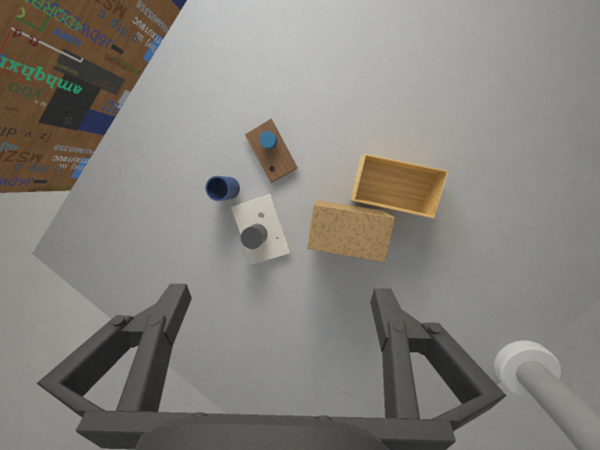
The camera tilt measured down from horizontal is 79°.
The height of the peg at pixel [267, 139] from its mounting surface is 1.6 cm.
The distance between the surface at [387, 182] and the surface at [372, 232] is 11.6 cm.
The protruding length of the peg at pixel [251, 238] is 3.6 cm.
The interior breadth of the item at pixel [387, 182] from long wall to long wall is 6.3 cm.
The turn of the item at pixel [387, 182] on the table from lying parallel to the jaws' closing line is 11°.
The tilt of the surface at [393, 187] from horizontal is 0°.
